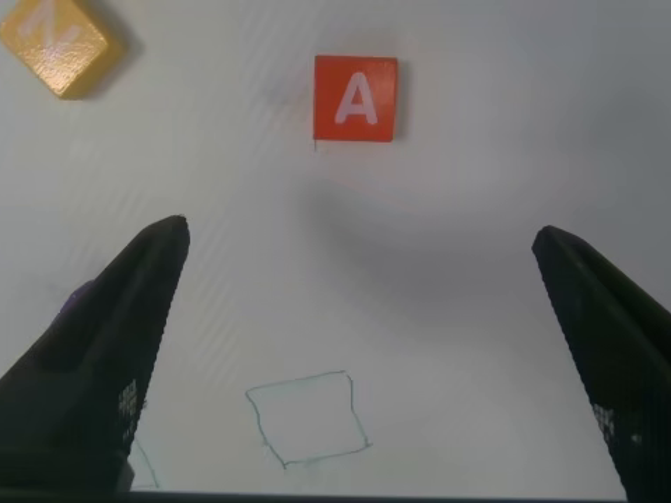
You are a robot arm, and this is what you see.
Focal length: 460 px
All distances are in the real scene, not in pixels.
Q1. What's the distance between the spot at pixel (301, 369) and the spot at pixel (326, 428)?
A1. 3.6 cm

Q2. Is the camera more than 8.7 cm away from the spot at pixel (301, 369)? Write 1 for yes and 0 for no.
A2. 1

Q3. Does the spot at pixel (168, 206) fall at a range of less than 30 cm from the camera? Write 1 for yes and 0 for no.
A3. 1

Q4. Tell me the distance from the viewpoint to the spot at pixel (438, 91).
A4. 18.1 cm

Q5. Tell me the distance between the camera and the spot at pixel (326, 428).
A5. 22.4 cm

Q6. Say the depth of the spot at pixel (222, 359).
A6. 21.1 cm

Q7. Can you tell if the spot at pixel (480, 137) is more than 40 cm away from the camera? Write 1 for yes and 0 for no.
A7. 0

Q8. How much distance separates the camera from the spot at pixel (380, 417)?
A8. 22.4 cm

